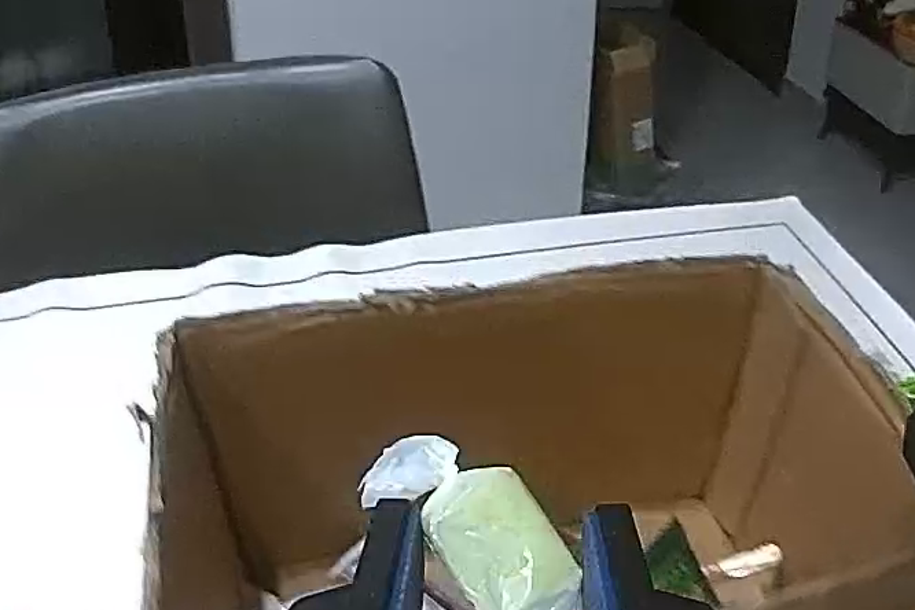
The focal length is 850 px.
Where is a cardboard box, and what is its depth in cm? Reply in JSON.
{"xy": [621, 121], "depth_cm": 150.1}
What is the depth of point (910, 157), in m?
2.295
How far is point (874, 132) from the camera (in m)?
2.297
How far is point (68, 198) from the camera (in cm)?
58.2
